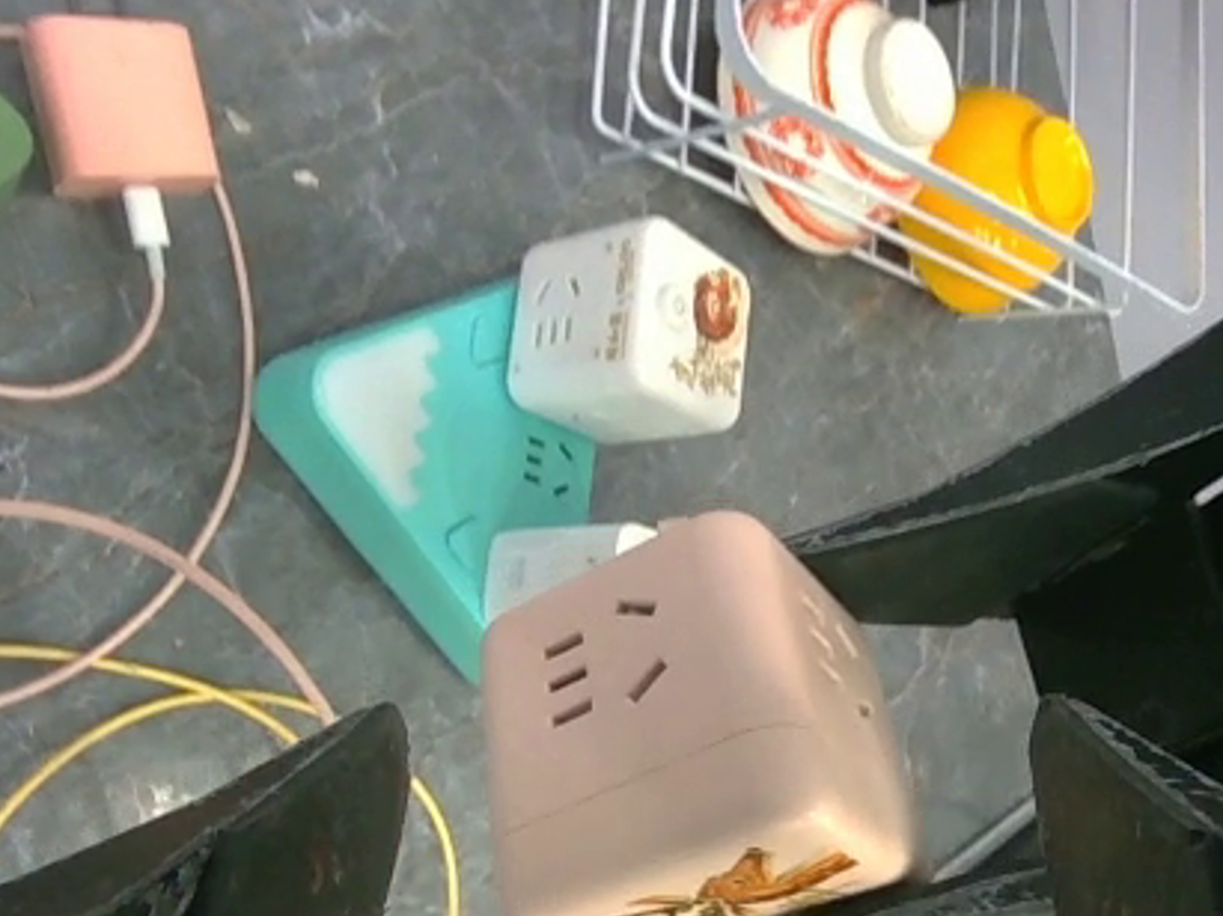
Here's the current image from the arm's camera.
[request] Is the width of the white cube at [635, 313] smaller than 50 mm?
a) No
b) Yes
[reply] a
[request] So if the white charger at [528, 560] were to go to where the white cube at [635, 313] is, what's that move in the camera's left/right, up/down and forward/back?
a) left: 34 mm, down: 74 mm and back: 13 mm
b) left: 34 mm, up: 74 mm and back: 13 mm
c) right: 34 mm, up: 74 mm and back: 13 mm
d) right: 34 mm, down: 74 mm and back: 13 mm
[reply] c
